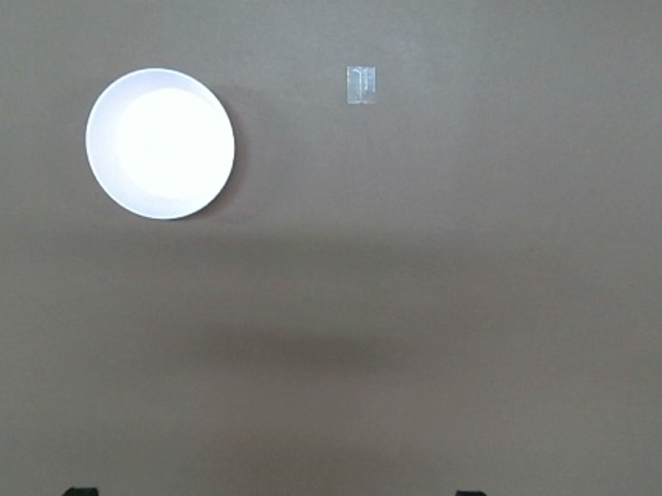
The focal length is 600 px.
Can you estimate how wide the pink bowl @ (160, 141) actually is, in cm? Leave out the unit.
12.4

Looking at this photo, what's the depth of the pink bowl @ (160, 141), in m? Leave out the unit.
0.523

